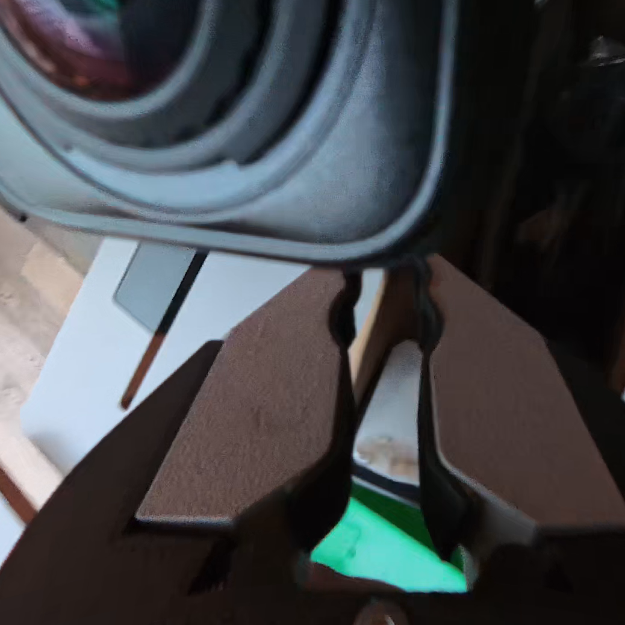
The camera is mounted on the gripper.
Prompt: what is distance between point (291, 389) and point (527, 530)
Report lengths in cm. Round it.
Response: 4 centimetres.

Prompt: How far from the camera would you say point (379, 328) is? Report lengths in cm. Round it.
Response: 14 centimetres.

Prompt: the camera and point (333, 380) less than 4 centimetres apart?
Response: No.

